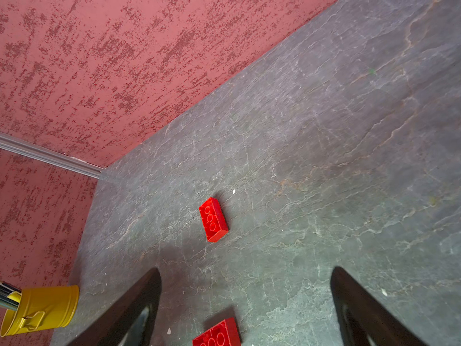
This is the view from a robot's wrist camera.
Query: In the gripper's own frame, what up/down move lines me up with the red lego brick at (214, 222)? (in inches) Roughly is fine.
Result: down 5 inches
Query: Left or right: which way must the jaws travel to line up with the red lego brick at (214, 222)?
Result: left
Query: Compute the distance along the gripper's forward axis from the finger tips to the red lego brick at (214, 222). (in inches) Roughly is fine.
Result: 7 inches
